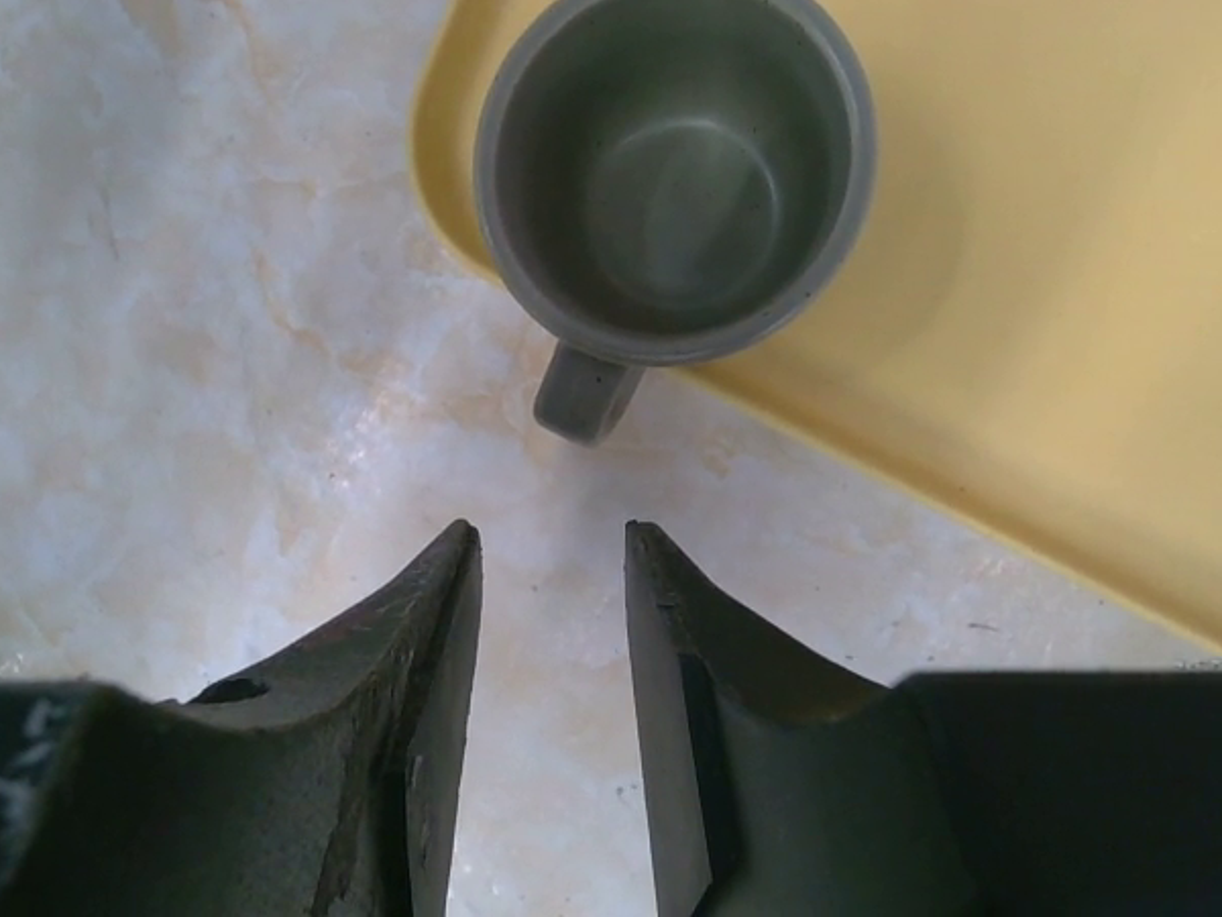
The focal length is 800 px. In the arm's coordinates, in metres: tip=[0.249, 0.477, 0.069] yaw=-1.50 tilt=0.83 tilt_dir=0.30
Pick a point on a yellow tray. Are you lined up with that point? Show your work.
Yellow tray: pixel (1013, 351)
Going straight down, the gripper lands at: (608, 503)
Error right in the image ~ 0.090 m
Error up in the image ~ 0.038 m
Image right, in the arm's axes = (cos(yaw), sin(yaw)) = (cos(-1.50), sin(-1.50)) = (0.071, -0.997)
Image up, in the arm's axes = (-sin(yaw), cos(yaw)) = (0.997, 0.071)
Move = error right * image right + error up * image up = 0.090 * (0.071, -0.997) + 0.038 * (0.997, 0.071) = (0.044, -0.087) m
New position = tip + move = (0.249, 0.477) + (0.044, -0.087) = (0.293, 0.390) m
Length of the move = sqrt(0.044**2 + (-0.087)**2) = 0.097 m
Lined up (within 0.02 m)? 0.097 >= 0.02, so no
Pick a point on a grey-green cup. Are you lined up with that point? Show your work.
Grey-green cup: pixel (673, 168)
Going straight down, the gripper lands at: (608, 503)
Error right in the image ~ 0.016 m
Error up in the image ~ 0.077 m
Image right, in the arm's axes = (cos(yaw), sin(yaw)) = (cos(-1.50), sin(-1.50)) = (0.071, -0.997)
Image up, in the arm's axes = (-sin(yaw), cos(yaw)) = (0.997, 0.071)
Move = error right * image right + error up * image up = 0.016 * (0.071, -0.997) + 0.077 * (0.997, 0.071) = (0.078, -0.010) m
New position = tip + move = (0.249, 0.477) + (0.078, -0.010) = (0.327, 0.467) m
Length of the move = sqrt(0.078**2 + (-0.010)**2) = 0.079 m
Lined up (within 0.02 m)? 0.079 >= 0.02, so no
